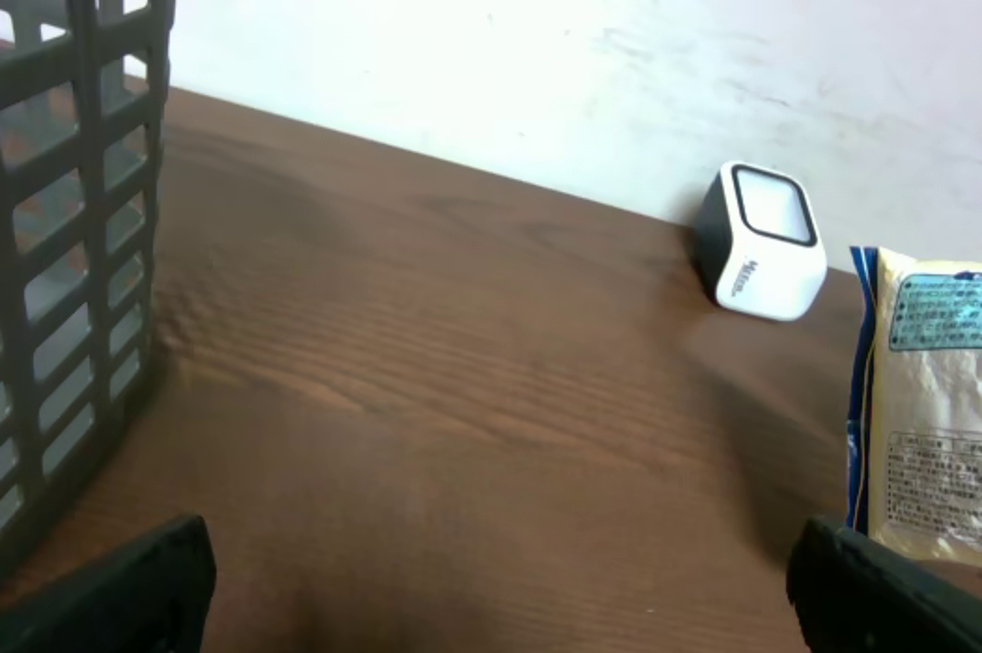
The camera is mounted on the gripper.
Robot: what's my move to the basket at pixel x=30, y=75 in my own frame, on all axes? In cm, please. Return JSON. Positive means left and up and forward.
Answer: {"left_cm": 9.7, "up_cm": 6.6, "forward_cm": 6.6}
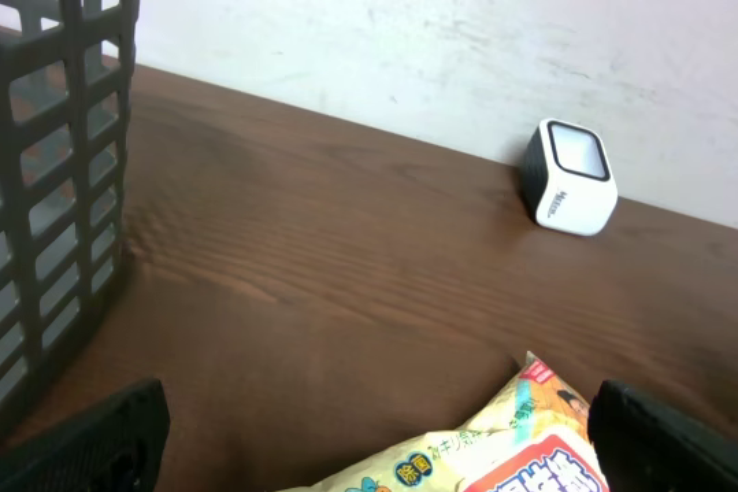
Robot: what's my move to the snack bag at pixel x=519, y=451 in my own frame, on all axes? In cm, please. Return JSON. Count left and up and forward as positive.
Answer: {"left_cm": -7.3, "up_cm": -11.8, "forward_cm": 8.4}
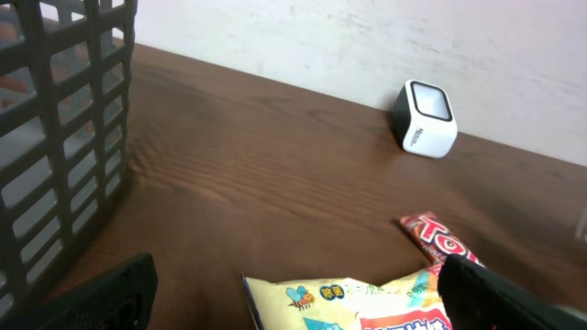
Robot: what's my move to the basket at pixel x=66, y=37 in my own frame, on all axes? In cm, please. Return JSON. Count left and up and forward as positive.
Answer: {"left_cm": 9.7, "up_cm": 6.6, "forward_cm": 6.6}
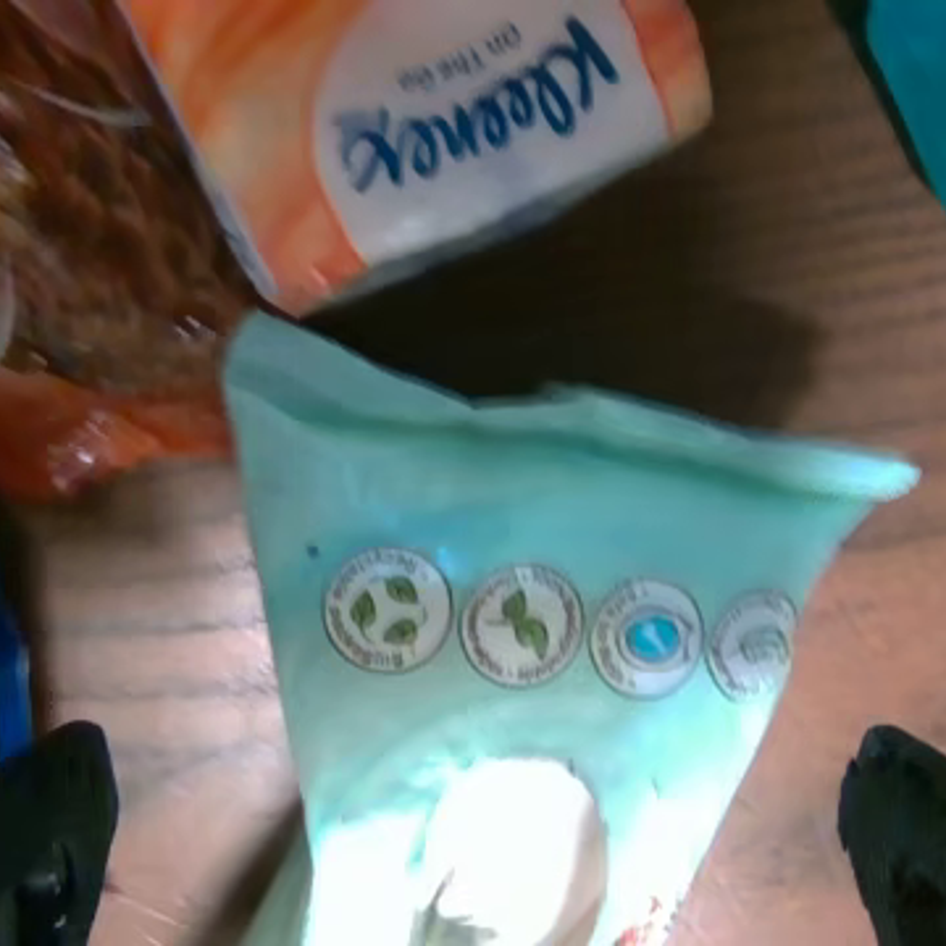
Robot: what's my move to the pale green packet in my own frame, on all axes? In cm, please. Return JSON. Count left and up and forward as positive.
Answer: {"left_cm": -0.8, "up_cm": 2.1, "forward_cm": 1.1}
